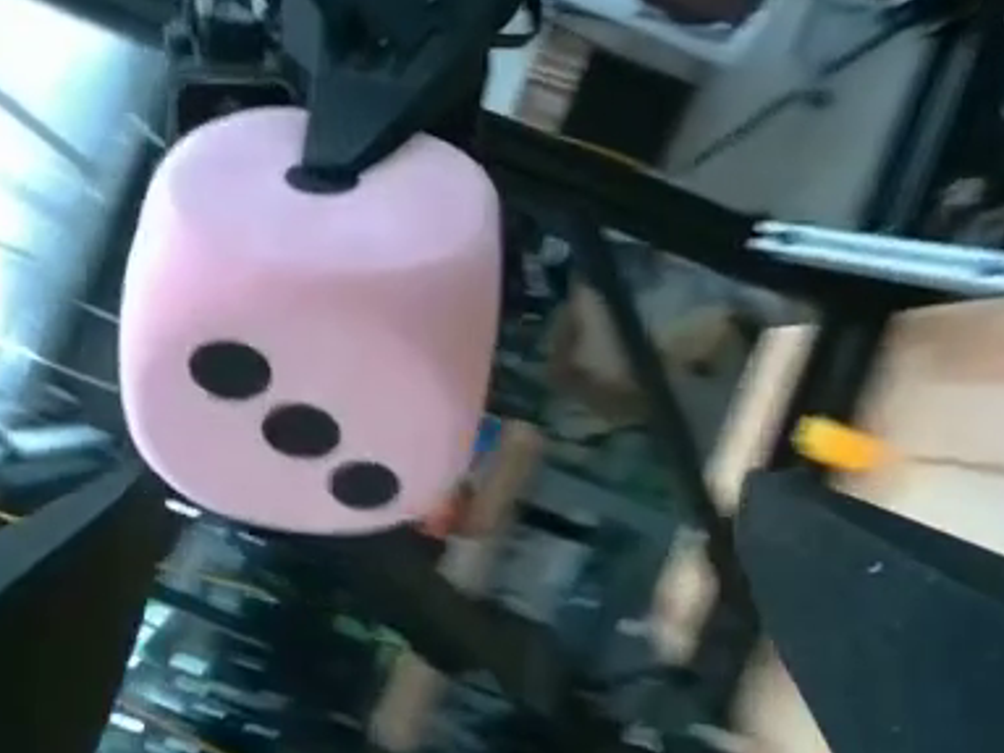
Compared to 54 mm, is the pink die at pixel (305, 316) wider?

Yep.

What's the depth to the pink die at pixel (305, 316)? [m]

About 0.170 m.

